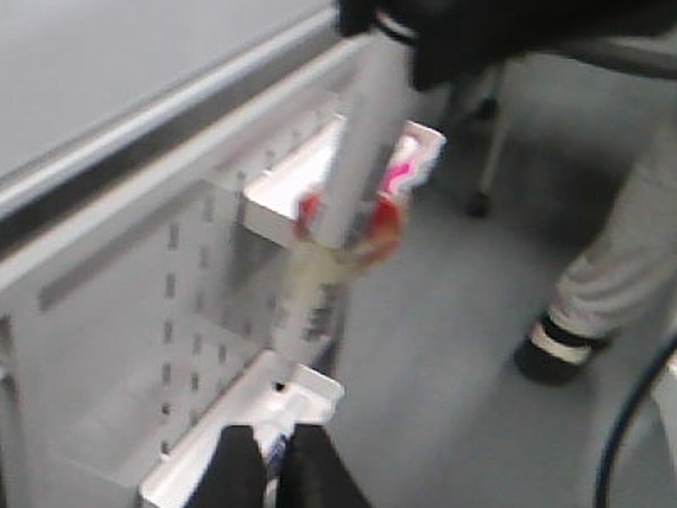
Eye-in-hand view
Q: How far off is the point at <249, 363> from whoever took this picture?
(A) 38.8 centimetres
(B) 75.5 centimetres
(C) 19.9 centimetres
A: (B) 75.5 centimetres
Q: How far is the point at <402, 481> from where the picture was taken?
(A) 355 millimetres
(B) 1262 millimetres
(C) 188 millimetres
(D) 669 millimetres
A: (B) 1262 millimetres
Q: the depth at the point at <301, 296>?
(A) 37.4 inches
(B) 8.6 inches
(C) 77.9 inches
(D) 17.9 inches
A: (B) 8.6 inches
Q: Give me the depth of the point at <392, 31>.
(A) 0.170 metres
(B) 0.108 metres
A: (A) 0.170 metres
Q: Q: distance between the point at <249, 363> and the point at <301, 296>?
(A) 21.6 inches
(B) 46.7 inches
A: (A) 21.6 inches
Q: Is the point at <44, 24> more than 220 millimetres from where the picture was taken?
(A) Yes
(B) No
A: (A) Yes
